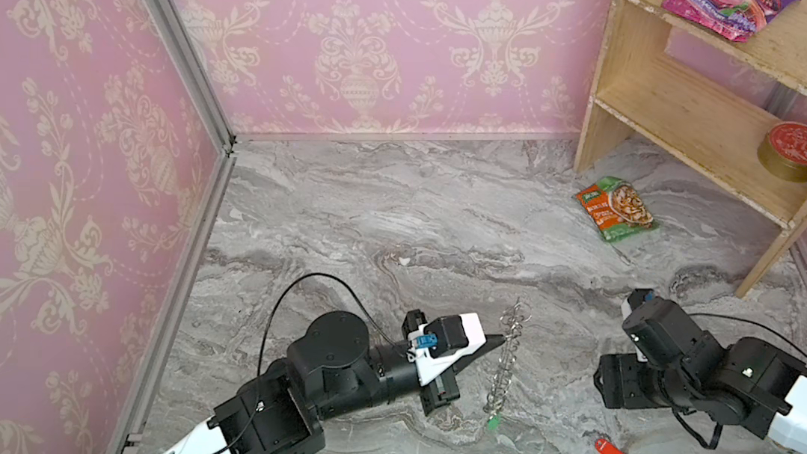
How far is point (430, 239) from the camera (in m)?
1.063
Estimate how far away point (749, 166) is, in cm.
90.0
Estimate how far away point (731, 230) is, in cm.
107.3
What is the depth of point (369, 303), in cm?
97.5
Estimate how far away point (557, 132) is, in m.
1.270
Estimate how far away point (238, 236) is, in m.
1.072
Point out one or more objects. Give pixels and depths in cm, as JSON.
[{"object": "green orange snack packet", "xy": [613, 206], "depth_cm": 110.3}, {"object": "red round tin", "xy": [793, 152], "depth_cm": 86.3}, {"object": "pink snack bag", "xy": [735, 4], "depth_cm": 76.1}, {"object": "wooden shelf", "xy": [758, 91], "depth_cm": 117.5}]
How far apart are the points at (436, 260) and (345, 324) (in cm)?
53.2
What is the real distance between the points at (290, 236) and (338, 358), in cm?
63.5
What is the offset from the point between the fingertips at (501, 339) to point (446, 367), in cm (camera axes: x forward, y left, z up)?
-9.3, 5.9, -0.2
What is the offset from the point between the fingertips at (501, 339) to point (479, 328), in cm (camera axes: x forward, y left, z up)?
-10.1, 2.8, 3.8
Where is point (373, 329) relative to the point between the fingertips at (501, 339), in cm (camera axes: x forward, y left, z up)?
-12.0, 12.4, 4.2
